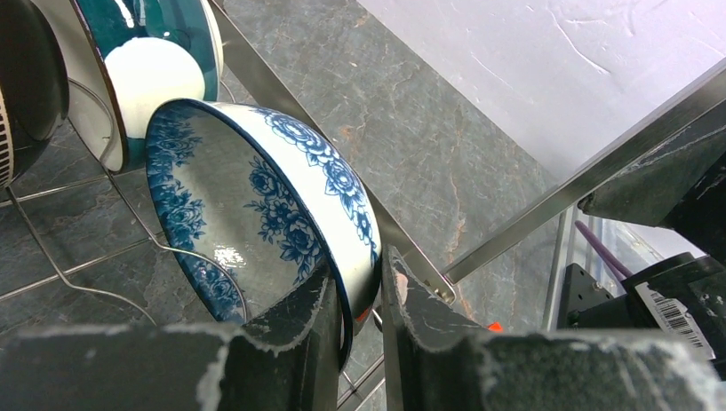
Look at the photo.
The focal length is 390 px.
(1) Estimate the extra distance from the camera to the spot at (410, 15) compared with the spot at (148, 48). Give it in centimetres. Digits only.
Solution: 42.9
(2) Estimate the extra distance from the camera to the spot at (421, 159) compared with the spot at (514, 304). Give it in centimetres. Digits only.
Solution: 5.9
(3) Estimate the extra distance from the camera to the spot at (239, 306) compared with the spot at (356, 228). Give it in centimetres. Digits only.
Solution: 6.5
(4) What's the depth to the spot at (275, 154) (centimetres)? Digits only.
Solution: 10.9
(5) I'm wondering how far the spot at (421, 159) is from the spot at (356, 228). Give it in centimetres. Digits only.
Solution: 31.3
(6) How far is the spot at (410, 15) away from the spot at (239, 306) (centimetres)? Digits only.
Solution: 52.7
